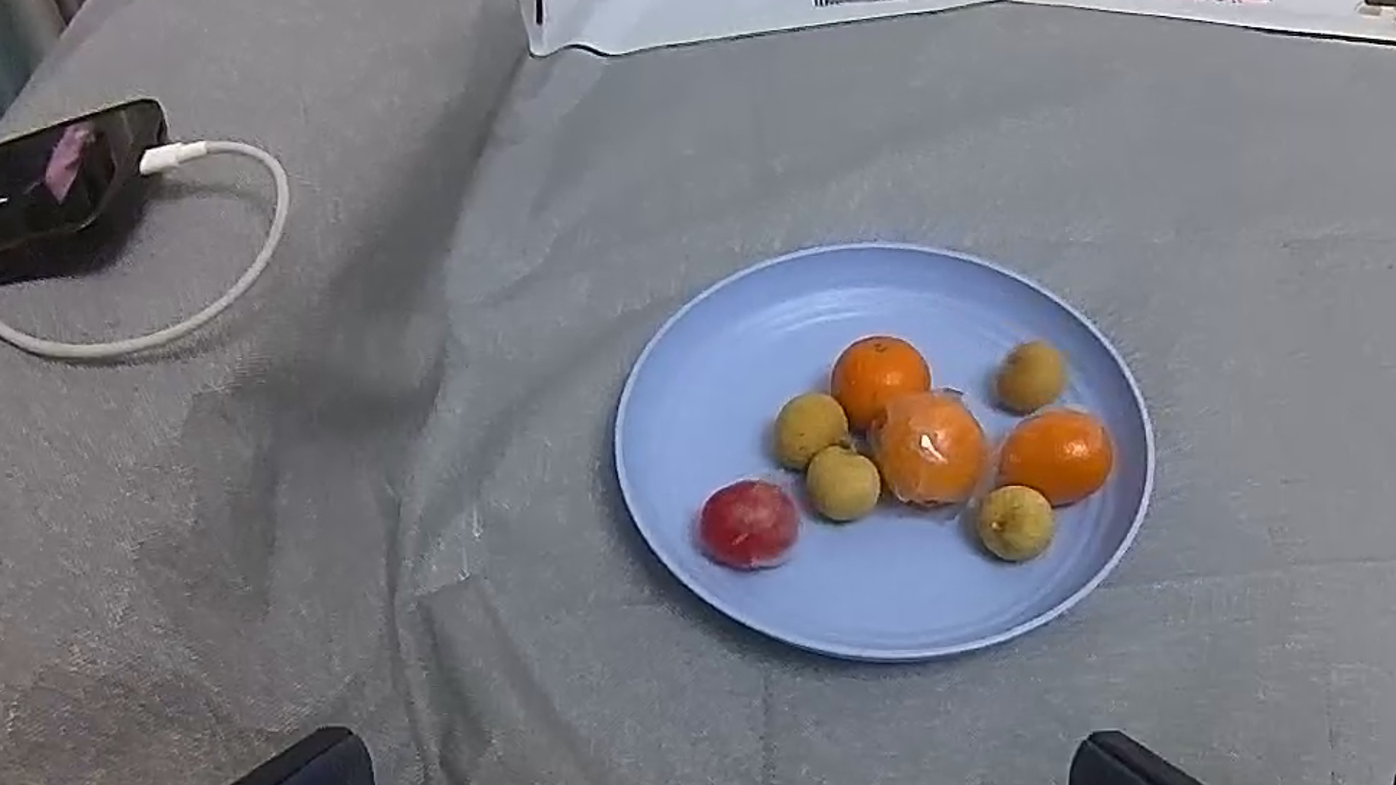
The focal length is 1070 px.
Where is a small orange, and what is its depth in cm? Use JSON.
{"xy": [1058, 452], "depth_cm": 36.9}
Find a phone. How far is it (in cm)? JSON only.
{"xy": [28, 206], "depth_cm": 27.8}
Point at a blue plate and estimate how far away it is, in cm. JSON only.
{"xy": [890, 588], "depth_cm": 36.9}
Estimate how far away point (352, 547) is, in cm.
33.6
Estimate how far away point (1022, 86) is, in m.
0.558
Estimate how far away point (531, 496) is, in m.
0.402
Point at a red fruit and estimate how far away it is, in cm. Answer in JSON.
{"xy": [746, 524], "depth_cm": 36.4}
